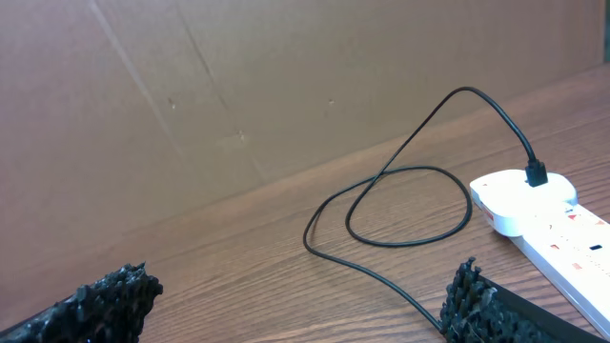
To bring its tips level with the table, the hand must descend 0.185 metres.
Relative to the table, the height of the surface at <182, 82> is 0.255 metres.
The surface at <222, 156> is 0.092 metres above the table.
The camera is 0.250 metres above the table.
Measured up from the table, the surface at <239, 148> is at 0.093 metres.
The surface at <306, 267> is 0.000 metres above the table.
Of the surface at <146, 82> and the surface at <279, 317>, the surface at <146, 82> is higher.
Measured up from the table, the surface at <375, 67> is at 0.141 metres.
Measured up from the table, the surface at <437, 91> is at 0.057 metres.
